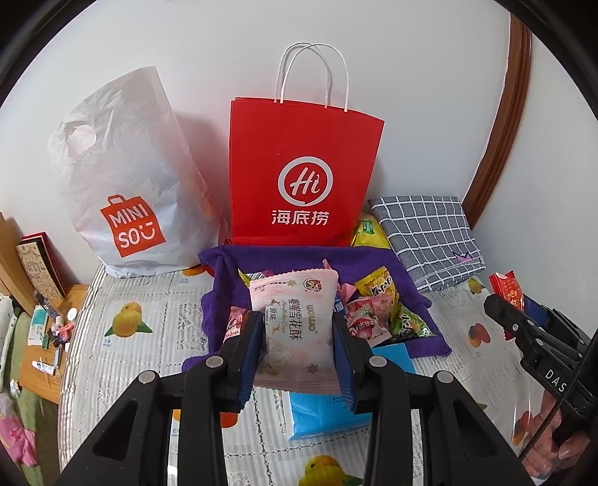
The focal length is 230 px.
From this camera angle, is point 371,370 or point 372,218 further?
point 372,218

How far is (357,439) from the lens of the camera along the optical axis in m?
0.201

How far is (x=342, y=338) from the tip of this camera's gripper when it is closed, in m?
0.042

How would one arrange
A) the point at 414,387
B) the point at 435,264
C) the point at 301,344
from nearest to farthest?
the point at 414,387 → the point at 301,344 → the point at 435,264

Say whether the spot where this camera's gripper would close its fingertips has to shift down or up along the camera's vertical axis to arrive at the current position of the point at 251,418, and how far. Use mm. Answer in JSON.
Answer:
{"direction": "down", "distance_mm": 147}

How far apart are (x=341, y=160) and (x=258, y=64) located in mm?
213

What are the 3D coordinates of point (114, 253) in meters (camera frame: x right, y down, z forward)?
(-0.283, -0.010, 0.283)

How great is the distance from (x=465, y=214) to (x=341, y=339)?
2.396 ft

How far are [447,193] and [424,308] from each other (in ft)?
1.335

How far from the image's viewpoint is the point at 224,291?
12.66 inches

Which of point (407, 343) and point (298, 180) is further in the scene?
point (298, 180)

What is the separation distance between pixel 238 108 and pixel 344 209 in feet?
0.762

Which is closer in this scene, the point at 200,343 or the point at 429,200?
the point at 200,343

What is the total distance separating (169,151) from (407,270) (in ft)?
1.420

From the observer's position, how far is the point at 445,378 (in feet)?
0.203

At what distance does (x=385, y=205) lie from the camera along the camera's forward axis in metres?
0.465

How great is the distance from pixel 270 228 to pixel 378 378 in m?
0.330

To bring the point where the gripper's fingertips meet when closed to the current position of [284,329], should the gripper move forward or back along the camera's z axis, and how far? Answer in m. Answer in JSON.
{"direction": "back", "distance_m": 0.024}

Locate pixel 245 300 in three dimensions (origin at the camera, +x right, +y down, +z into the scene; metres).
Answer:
(-0.074, 0.062, 0.339)

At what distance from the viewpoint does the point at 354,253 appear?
1.374ft

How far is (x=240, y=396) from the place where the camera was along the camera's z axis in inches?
2.66

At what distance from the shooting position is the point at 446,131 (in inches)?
15.70

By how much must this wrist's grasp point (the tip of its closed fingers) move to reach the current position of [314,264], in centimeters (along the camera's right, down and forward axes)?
(3.5, -2.6, 27.8)

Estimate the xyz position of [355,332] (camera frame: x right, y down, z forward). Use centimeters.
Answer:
(8.3, 9.8, 29.4)

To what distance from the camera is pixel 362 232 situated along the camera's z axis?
444 mm

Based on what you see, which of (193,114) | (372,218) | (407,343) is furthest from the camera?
(372,218)

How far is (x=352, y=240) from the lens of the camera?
0.440m
